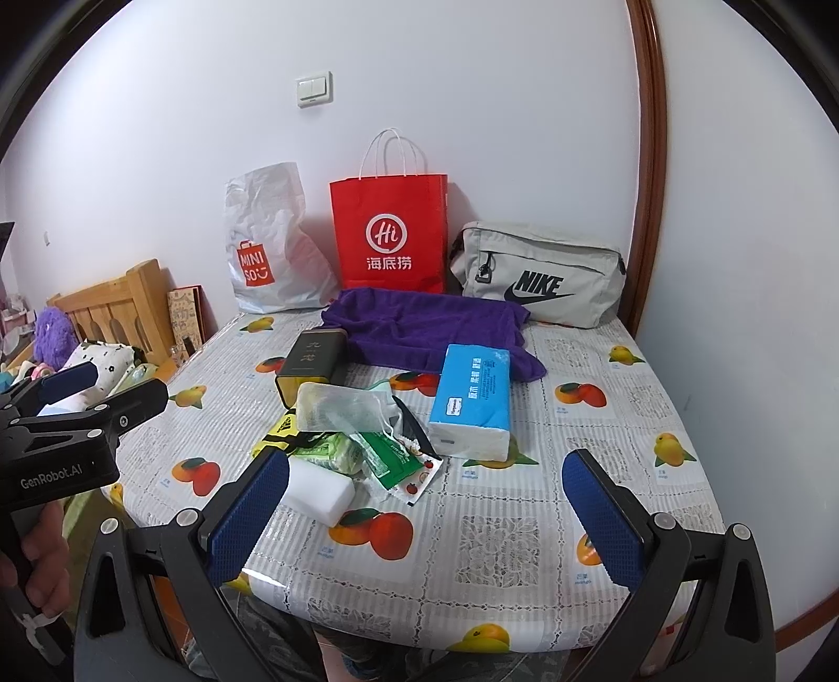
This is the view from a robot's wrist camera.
What's the distance between the white Nike bag seen at <566, 280> and the purple cloth seen at <406, 330>?
Answer:
329 mm
From this vantage point, how far off is the purple cloth seen at <406, 330>?
Answer:
589 mm
Test: the tissue pack seen at <470, 413> width greater than 180 mm?
Answer:
No
Say which is more distant from the camera: the white Nike bag seen at <566, 280> or the tissue pack seen at <470, 413>.
Answer:
The white Nike bag
